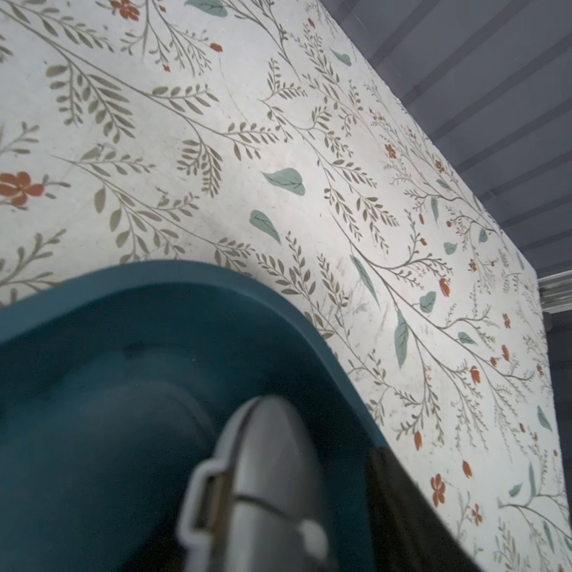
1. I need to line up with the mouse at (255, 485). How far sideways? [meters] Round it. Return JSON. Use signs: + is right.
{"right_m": -0.01}
